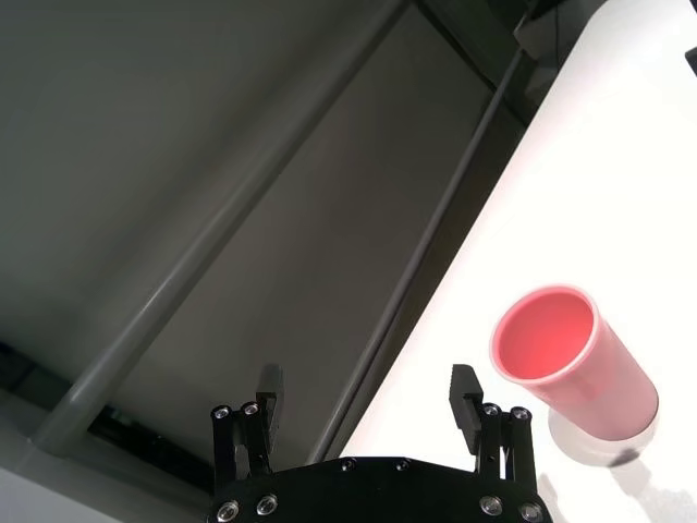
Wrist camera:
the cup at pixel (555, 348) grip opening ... 0.054 m
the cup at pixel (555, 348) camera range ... 0.270 m
